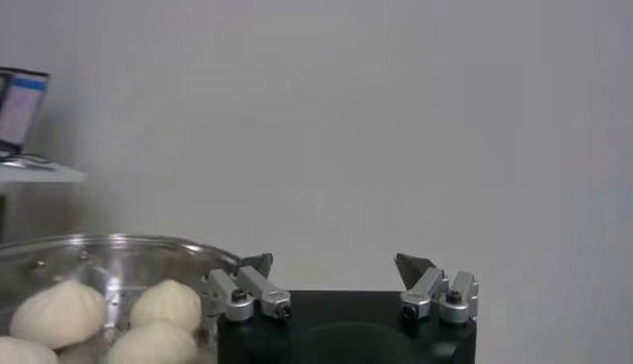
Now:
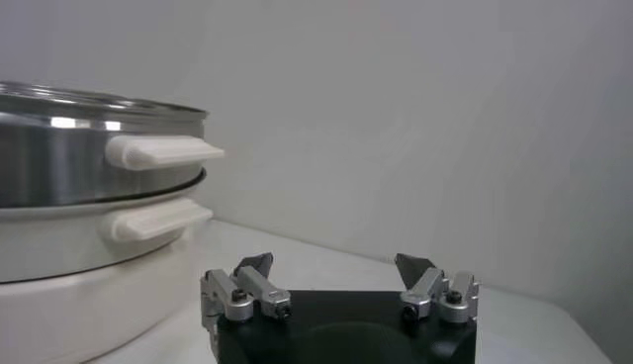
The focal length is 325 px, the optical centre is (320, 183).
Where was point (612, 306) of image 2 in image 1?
out of view
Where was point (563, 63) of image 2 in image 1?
out of view
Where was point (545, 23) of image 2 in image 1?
out of view
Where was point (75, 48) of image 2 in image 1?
[181, 160]
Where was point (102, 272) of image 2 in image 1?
out of view
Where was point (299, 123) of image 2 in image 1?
[382, 268]
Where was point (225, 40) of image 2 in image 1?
[310, 168]
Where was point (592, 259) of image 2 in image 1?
out of view
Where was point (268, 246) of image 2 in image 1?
out of view
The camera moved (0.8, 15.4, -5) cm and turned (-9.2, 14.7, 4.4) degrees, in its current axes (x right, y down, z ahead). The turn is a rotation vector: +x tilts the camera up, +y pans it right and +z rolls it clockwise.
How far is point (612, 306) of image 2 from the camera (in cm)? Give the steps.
Match in image 1: out of view, so can't triangulate
Estimated depth ≈ 48.6 cm
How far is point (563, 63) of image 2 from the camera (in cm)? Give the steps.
Match in image 1: out of view, so can't triangulate
Estimated depth ≈ 45.2 cm
